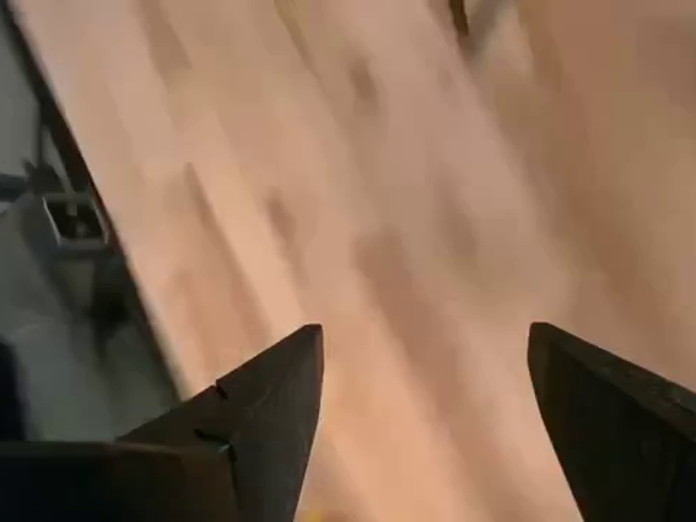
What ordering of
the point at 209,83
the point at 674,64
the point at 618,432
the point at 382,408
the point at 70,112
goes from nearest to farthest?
1. the point at 618,432
2. the point at 674,64
3. the point at 382,408
4. the point at 209,83
5. the point at 70,112

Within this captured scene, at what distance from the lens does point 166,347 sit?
0.415m

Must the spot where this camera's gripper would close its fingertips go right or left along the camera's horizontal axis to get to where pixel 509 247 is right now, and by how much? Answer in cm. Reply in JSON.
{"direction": "right", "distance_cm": 9.1}

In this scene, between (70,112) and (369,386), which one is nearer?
(369,386)

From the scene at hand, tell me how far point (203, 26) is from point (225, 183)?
129 millimetres

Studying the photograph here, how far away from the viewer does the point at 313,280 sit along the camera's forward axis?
36.6cm

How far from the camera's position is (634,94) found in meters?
0.284

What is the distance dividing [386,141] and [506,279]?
5.15 inches

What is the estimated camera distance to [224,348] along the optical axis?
1.298ft

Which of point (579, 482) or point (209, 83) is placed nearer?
point (579, 482)

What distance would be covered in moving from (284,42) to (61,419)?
1.816ft

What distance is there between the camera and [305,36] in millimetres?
361

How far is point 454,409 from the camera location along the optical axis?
1.089ft

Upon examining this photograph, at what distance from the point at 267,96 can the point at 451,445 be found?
29.8 centimetres

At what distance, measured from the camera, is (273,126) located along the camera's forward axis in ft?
1.224

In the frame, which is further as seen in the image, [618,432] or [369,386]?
[369,386]

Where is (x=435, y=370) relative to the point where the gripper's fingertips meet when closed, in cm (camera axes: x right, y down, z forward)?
(4.3, 6.1, 22.8)

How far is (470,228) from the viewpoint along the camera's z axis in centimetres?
32.4

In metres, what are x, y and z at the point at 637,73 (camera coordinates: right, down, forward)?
(0.184, -0.120, 0.283)

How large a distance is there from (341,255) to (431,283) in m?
0.071

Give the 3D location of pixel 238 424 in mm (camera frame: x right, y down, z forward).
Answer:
(-15, 22, 65)

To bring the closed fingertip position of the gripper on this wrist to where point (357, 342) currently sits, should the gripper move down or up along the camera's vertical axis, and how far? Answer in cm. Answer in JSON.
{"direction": "down", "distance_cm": 4.3}

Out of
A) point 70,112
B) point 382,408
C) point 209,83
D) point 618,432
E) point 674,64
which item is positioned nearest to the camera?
point 618,432

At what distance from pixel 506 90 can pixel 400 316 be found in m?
0.174

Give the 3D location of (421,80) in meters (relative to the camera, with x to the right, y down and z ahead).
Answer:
(0.052, -0.128, 0.332)

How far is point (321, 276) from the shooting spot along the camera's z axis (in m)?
0.364

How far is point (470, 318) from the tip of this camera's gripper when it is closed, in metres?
0.229
